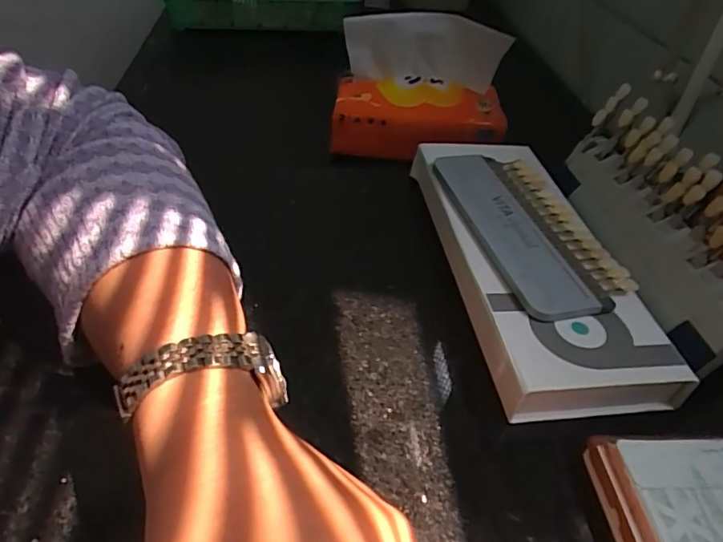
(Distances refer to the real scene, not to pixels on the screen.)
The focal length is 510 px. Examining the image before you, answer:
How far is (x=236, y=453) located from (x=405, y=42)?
453mm

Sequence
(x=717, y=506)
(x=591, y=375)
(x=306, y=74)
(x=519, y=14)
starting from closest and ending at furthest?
(x=717, y=506) < (x=591, y=375) < (x=306, y=74) < (x=519, y=14)

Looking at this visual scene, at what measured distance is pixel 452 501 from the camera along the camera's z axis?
0.214 m

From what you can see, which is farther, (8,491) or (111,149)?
(111,149)

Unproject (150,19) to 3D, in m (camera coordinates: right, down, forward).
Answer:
(-0.332, -0.396, 0.799)

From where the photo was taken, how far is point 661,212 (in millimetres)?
290

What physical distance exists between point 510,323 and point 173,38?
0.792m

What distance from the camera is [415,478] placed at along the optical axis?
0.721 feet

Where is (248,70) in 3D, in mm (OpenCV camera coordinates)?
(-186, -330, 835)

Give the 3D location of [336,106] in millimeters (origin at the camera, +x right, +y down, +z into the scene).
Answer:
(-25, -163, 504)

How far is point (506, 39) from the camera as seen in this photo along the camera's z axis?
1.624 ft

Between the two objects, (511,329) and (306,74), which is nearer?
(511,329)

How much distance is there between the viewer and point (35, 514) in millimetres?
196

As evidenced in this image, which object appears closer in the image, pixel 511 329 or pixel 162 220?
pixel 162 220

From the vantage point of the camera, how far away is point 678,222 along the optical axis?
10.96 inches

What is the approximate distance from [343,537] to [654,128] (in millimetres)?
292

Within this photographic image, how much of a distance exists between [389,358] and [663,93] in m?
0.263

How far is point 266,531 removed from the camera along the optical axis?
0.135 m

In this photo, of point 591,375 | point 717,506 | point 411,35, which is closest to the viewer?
point 717,506

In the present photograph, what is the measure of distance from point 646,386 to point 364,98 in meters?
0.376

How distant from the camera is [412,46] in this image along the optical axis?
510mm

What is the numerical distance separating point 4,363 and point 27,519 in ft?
0.268

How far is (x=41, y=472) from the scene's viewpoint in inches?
8.18
